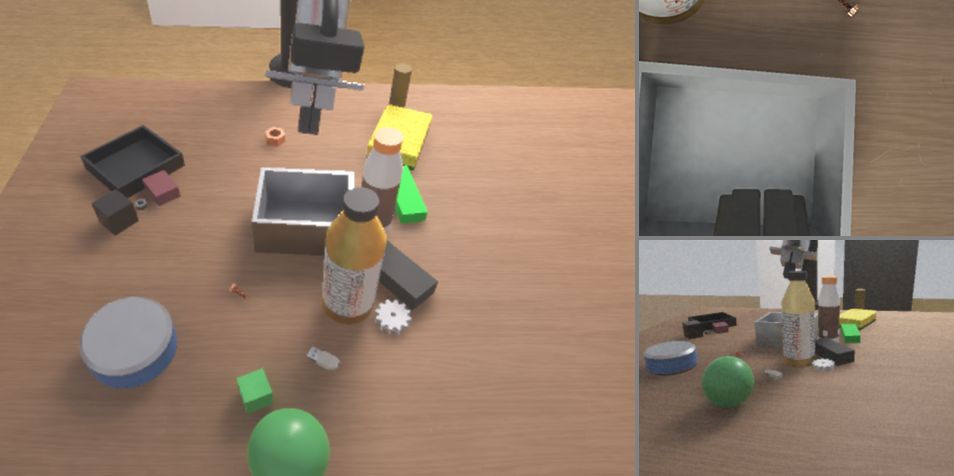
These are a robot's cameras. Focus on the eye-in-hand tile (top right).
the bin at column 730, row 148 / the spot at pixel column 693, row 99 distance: 3.8 cm
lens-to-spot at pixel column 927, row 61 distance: 25.5 cm
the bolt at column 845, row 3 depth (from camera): 23.6 cm
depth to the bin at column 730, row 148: 21.7 cm
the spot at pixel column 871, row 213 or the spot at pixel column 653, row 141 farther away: the spot at pixel column 871, row 213
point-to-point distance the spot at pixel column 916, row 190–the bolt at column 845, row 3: 13.3 cm
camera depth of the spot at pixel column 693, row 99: 21.3 cm
